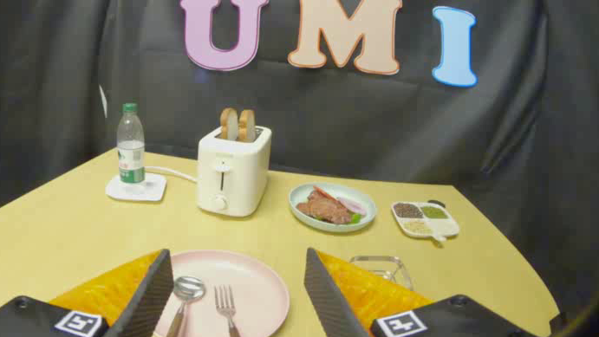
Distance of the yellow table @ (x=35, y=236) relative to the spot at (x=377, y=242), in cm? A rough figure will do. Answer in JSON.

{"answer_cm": 67}

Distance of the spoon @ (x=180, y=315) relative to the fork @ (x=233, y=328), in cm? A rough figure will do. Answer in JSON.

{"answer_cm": 7}

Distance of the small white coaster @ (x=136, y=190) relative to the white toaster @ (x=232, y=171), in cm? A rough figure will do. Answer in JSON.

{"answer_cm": 24}

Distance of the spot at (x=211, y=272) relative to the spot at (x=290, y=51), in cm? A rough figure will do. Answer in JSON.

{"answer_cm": 71}

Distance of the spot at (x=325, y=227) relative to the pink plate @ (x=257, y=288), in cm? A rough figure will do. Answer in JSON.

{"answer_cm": 22}

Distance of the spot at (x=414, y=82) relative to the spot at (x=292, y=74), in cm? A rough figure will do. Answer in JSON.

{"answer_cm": 39}

